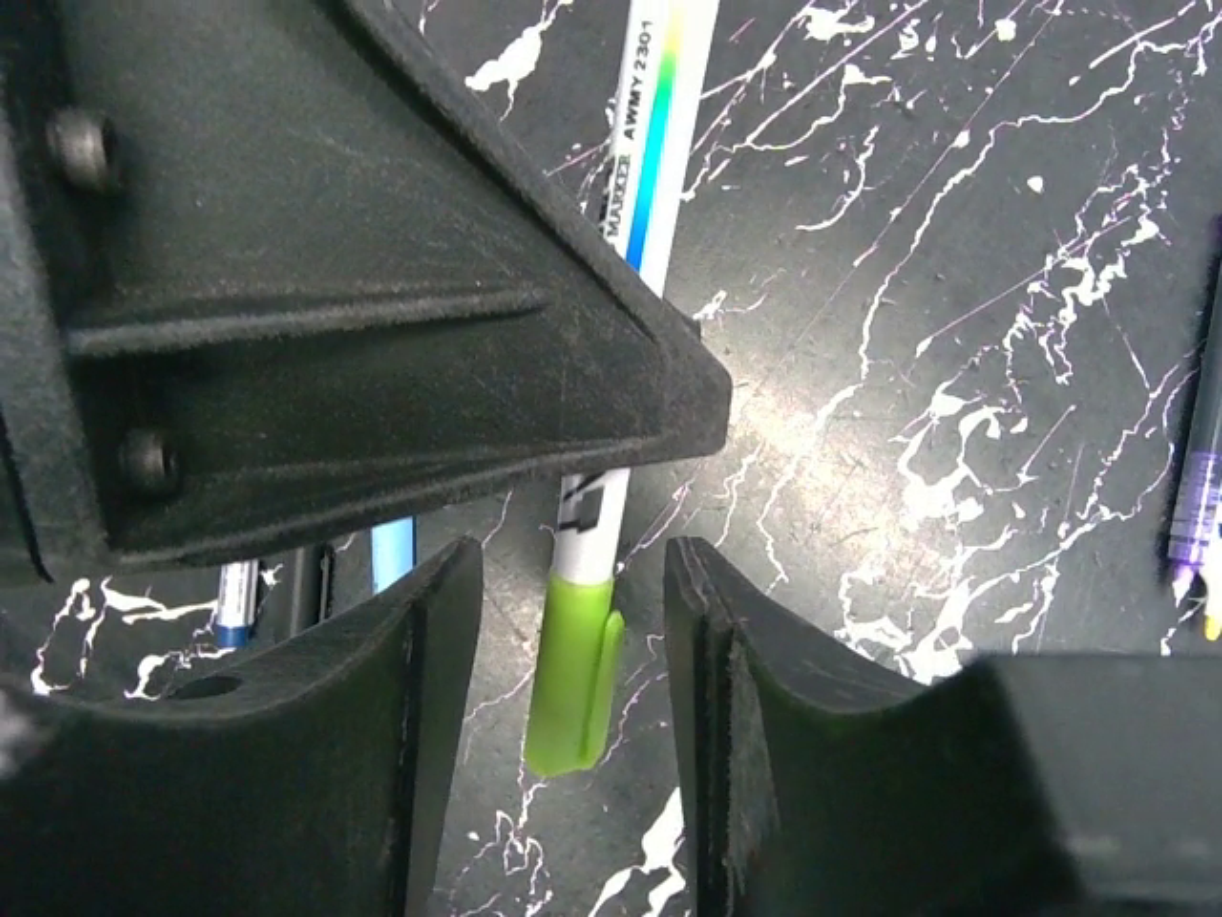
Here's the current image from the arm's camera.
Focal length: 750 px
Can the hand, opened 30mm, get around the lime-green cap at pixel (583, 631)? Yes.
